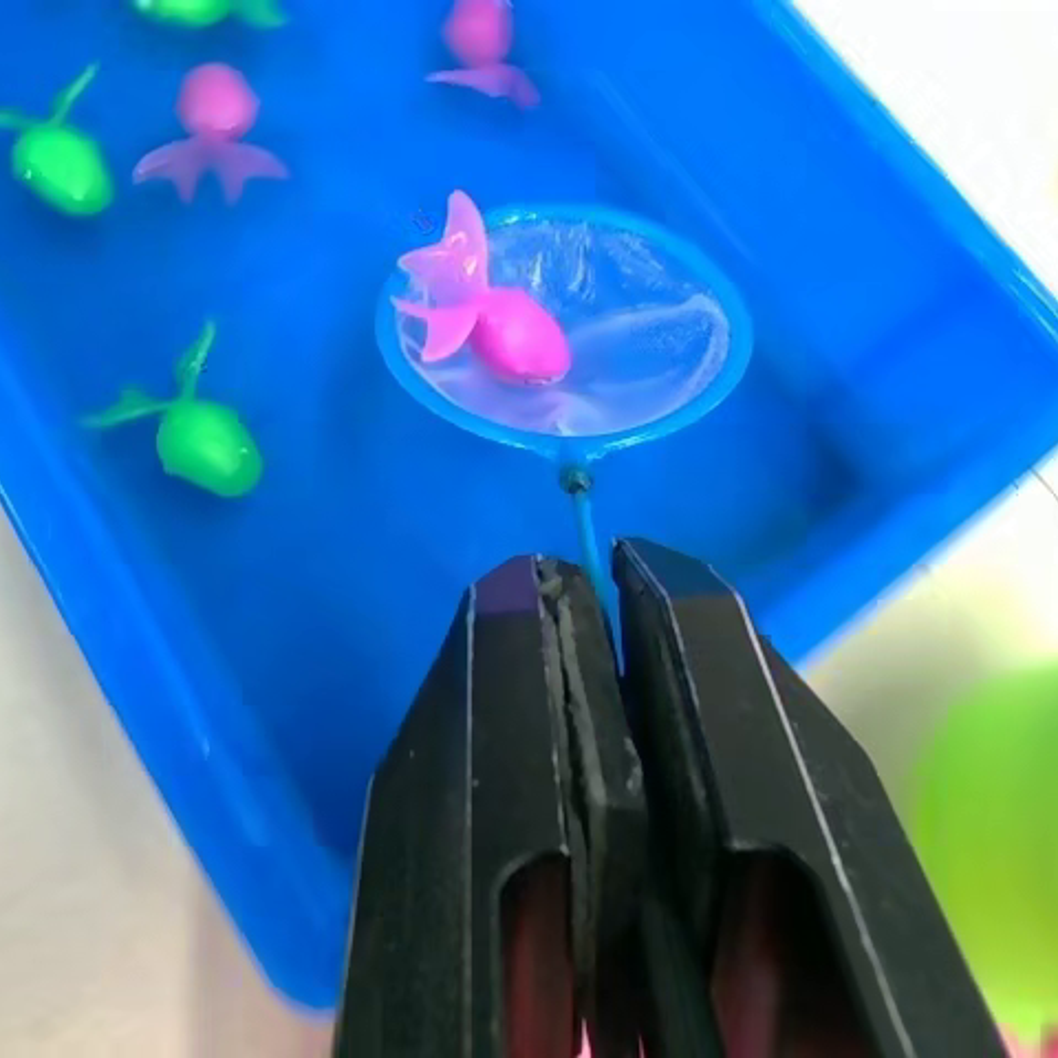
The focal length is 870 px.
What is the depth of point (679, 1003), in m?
0.058
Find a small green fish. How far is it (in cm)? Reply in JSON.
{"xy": [56, 159], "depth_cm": 19.1}
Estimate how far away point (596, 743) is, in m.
0.065
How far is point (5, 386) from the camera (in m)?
0.135
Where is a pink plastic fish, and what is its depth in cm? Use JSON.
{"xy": [219, 109], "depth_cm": 21.6}
